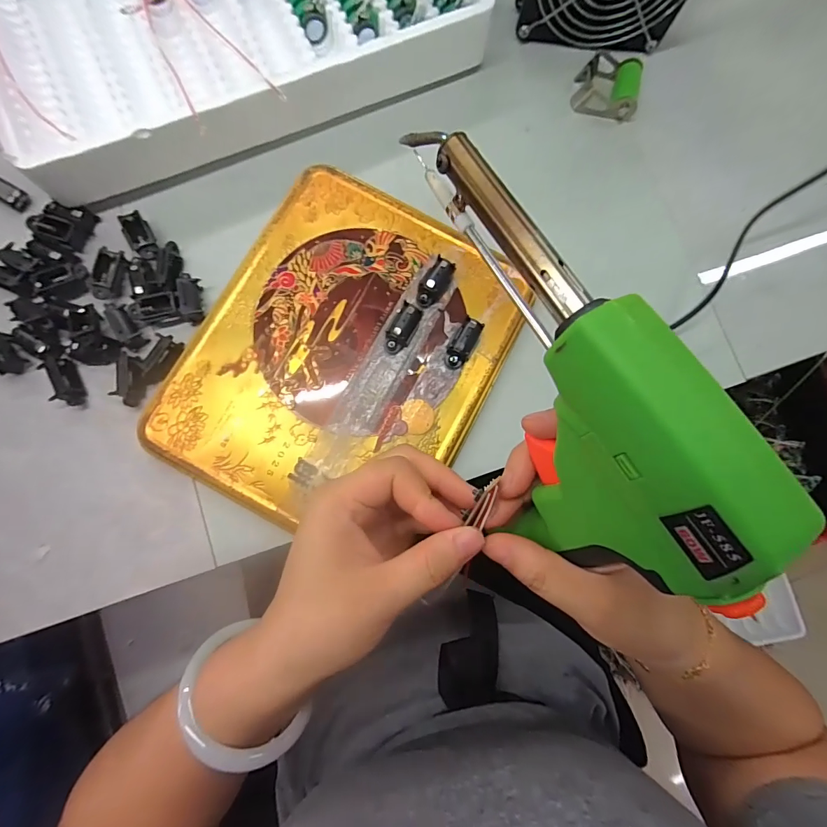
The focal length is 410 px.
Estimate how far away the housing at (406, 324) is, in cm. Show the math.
Edge pixels: (414, 305), (388, 353)
Physical span ≈ 3.7 cm
Apparent span = √((414 − 388)² + (353 − 305)²) = 55 px
Distance from the camera = focal length × physical span / apparent span = 410 × 3.7 / 55 = 27.6 cm
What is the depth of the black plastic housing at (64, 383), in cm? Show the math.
Edge pixels: (57, 355), (72, 406)
Physical span ≈ 3.6 cm
Apparent span = √((72 − 57)² + (406 − 355)²) = 53 px
Distance from the camera = focal length × physical span / apparent span = 410 × 3.6 / 53 = 27.8 cm
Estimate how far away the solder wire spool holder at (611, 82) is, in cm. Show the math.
Edge pixels: (573, 79), (639, 92)
Physical span ≈ 5.3 cm
Apparent span = √((639 − 573)² + (92 − 79)²) = 67 px
Distance from the camera = focal length × physical span / apparent span = 410 × 5.3 / 67 = 32.4 cm
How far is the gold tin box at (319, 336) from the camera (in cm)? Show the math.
Edge pixels: (439, 222), (248, 509)
Physical span ≈ 23.9 cm
Apparent span = √((439 − 248)² + (509 − 222)²) = 345 px
Distance from the camera = focal length × physical span / apparent span = 410 × 23.9 / 345 = 28.4 cm
